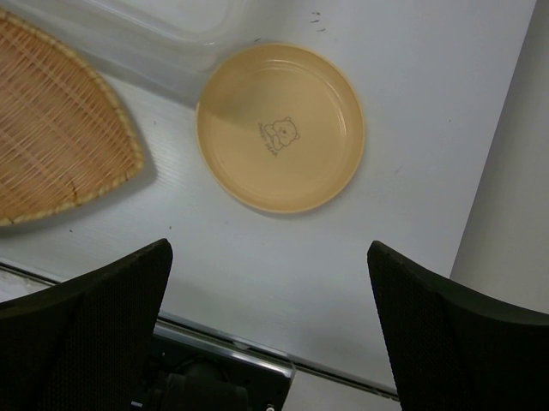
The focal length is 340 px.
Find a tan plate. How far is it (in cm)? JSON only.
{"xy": [280, 122], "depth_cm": 40.5}
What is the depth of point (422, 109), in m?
0.442
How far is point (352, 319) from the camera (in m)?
0.417
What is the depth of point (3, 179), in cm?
33.9
